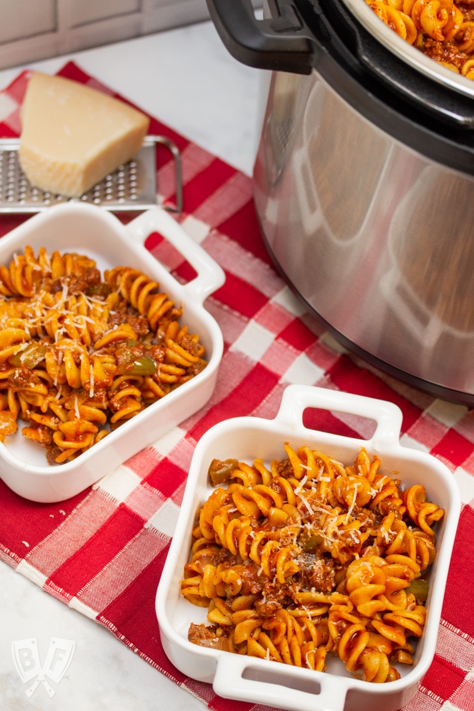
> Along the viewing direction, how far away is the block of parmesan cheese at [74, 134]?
In camera coordinates, the block of parmesan cheese at [74, 134] has a depth of 84.1 cm.
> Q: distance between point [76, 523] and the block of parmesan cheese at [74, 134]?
The estimated distance from the block of parmesan cheese at [74, 134] to point [76, 523] is 26.4 cm.
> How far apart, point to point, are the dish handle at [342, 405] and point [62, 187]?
Straight-line distance, the dish handle at [342, 405] to point [62, 187]: 26.2 cm.
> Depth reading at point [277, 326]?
Point [277, 326] has a depth from the camera of 83.0 cm.
